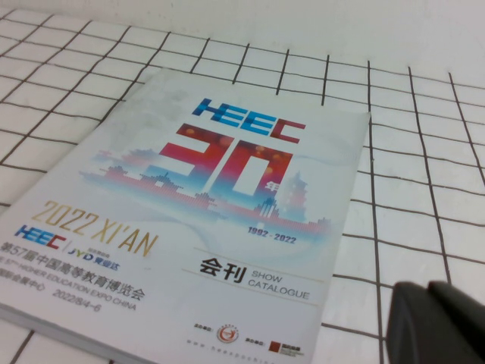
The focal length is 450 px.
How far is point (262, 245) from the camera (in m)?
0.31
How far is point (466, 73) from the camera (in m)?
0.57
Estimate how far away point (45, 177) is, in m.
0.34
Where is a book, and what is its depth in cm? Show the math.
Pixel: (197, 205)
Edges: (29, 189), (335, 257)
Apparent size = √((335 − 29)² + (257 − 189)²) = 313 px
Real size ≈ 21.9 cm
Depth = focal length × real size / apparent size = 450 × 21.9 / 313 = 31.5 cm
